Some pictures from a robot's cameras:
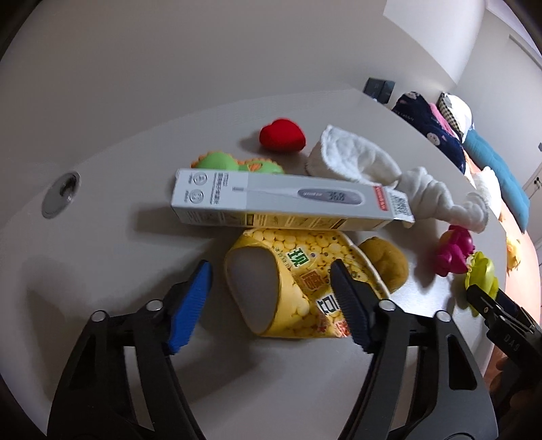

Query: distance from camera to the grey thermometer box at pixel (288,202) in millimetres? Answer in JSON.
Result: {"result_mm": 117}
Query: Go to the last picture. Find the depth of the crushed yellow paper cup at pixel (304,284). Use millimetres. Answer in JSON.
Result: {"result_mm": 113}
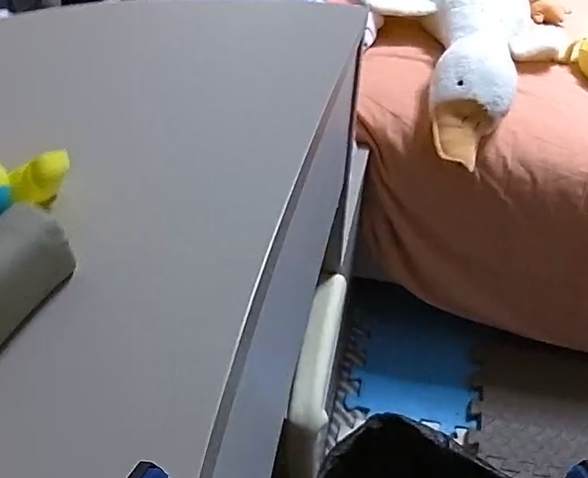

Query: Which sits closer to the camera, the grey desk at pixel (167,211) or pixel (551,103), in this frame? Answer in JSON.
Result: {"result": "grey desk at pixel (167,211)"}
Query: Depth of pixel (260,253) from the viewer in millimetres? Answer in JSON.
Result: {"result_mm": 192}
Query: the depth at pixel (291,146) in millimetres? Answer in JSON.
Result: {"result_mm": 240}
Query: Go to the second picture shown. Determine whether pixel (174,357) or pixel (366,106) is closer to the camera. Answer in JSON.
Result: {"result": "pixel (174,357)"}
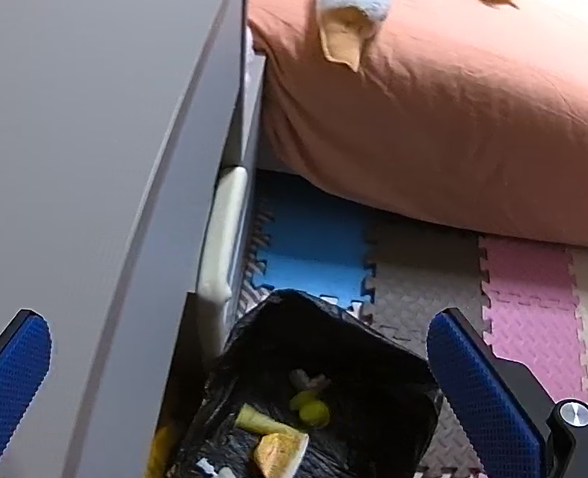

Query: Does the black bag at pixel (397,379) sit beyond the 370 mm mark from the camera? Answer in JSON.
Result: {"result": true}
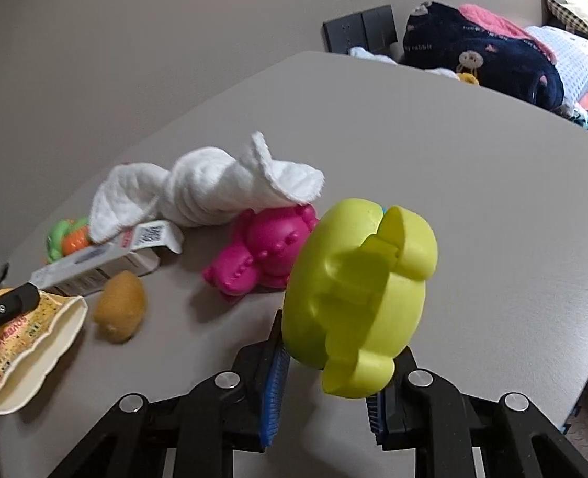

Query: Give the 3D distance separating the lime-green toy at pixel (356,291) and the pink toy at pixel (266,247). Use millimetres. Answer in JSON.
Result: {"result_mm": 85}
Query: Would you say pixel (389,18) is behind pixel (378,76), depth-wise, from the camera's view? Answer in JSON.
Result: {"result": true}
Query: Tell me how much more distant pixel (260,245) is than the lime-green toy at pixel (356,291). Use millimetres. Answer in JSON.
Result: {"result_mm": 81}
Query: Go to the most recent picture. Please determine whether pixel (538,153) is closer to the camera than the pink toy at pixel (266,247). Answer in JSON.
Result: {"result": false}
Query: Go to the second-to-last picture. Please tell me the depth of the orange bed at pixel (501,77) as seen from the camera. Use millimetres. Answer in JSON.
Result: {"result_mm": 780}
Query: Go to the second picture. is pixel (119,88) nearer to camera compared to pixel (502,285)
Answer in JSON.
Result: {"result": true}
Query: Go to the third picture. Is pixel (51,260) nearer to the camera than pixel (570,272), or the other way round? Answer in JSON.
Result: {"result": "pixel (51,260)"}
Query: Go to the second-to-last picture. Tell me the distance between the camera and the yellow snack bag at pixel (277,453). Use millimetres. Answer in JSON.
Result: {"result_mm": 766}
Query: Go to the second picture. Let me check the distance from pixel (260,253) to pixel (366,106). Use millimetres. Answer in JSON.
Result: {"result_mm": 641}
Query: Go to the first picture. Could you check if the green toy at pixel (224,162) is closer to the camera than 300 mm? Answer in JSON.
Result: {"result": true}
